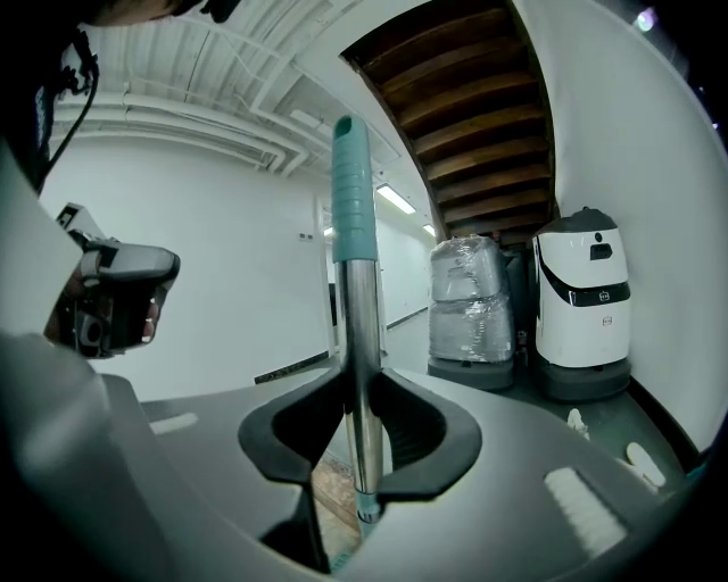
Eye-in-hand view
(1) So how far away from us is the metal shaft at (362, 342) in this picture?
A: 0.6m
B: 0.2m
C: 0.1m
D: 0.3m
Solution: C
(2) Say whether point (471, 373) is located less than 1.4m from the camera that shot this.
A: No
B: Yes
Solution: B
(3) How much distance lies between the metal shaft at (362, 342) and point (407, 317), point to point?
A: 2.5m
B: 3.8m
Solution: B
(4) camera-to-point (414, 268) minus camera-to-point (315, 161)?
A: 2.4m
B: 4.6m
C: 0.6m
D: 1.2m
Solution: A
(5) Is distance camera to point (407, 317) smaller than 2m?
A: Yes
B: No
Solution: B
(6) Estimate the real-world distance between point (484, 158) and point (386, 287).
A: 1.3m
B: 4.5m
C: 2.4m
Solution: C
